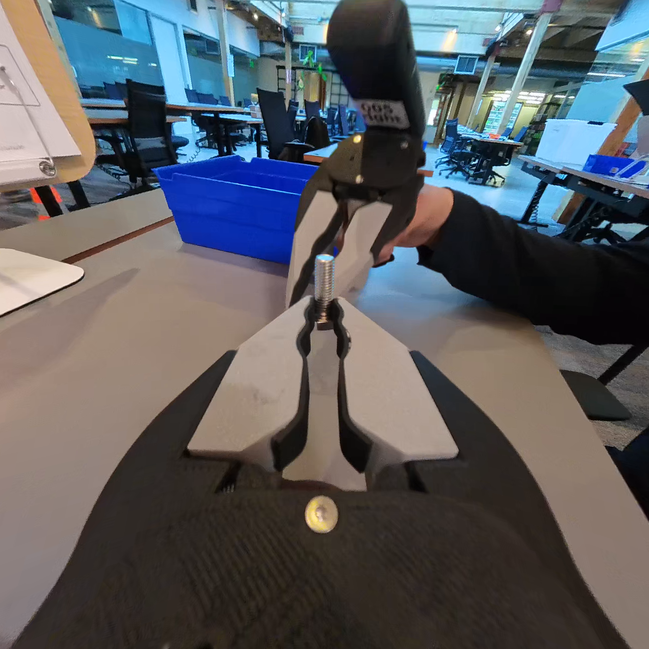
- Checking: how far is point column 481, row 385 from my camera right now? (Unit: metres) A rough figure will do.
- 0.25 metres
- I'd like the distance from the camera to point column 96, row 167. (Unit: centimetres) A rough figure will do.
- 373 centimetres
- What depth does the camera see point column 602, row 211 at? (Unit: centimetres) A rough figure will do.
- 182 centimetres
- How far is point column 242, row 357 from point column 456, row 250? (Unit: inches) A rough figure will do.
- 11 inches
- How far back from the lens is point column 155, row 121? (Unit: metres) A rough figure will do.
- 2.43 metres
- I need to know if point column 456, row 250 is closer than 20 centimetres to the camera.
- Nope
